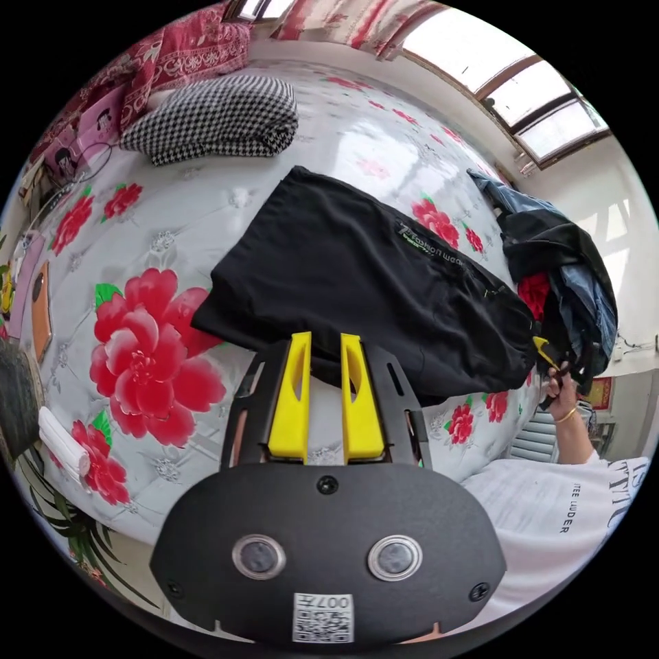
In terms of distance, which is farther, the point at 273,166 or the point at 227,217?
the point at 273,166

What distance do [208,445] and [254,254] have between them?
22.9 cm

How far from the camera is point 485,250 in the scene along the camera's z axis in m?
0.419

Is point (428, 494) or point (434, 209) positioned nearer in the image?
point (428, 494)

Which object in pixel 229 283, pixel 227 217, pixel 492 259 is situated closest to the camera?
pixel 229 283

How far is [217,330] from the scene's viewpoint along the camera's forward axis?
0.179 m

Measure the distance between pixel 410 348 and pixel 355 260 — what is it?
14.3 cm

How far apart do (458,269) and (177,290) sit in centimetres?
44.4

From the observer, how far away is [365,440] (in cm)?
6.4

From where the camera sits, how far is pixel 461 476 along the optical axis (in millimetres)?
278

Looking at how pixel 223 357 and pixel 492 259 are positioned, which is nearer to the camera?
pixel 223 357

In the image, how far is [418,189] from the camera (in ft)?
1.165

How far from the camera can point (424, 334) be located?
269 millimetres

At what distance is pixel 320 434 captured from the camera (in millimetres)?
213

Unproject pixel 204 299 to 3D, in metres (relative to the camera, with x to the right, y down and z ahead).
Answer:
(-0.143, -0.040, 0.189)

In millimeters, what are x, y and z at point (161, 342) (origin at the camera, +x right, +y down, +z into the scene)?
(-189, 8, 166)

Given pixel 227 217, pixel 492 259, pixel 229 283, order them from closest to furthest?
pixel 229 283
pixel 227 217
pixel 492 259

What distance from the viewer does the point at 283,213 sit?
232mm

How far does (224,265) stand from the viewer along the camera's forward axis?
0.633ft

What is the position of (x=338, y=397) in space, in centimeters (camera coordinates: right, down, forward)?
(0.8, 7.5, 22.7)

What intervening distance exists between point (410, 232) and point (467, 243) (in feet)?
0.779

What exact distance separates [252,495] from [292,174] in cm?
36.9

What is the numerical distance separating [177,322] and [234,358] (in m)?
0.079
